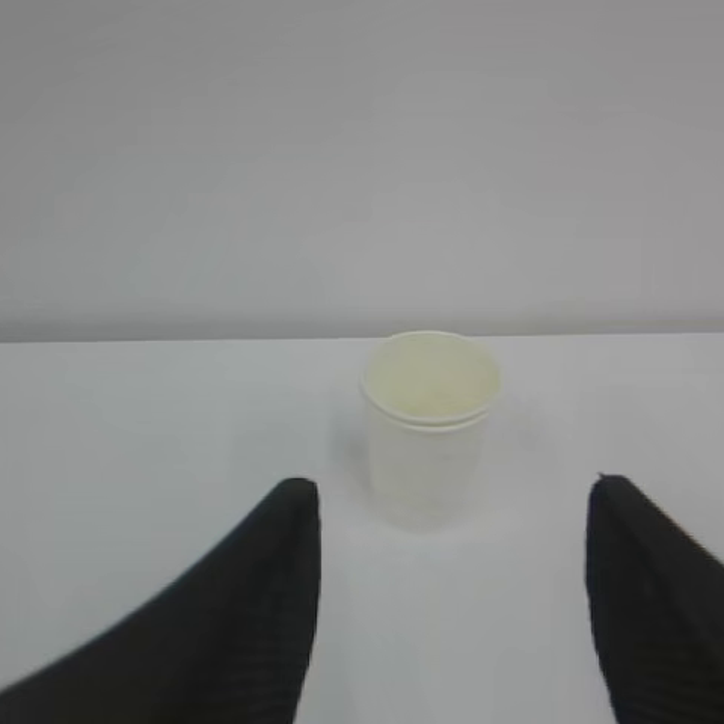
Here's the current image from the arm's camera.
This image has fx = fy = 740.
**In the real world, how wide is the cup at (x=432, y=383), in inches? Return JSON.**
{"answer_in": 2.3}

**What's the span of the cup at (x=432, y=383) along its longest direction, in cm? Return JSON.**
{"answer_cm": 10.0}

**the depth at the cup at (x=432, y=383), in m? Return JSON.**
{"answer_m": 0.388}

